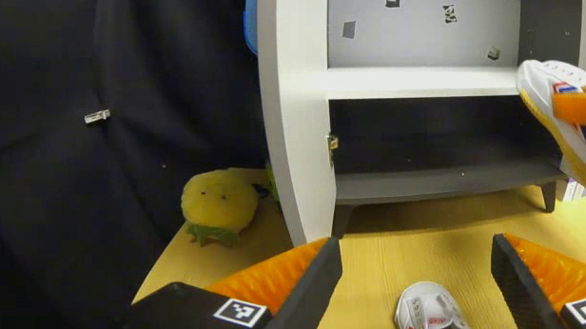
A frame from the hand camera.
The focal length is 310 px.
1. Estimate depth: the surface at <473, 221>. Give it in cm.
about 53.7 centimetres
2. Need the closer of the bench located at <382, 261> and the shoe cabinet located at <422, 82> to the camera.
the shoe cabinet
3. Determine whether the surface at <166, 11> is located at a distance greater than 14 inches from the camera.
yes
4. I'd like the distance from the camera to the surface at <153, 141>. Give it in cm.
about 94.3 centimetres
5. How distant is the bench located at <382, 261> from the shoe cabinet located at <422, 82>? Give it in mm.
about 363 millimetres
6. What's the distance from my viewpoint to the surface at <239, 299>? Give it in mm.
about 113 millimetres
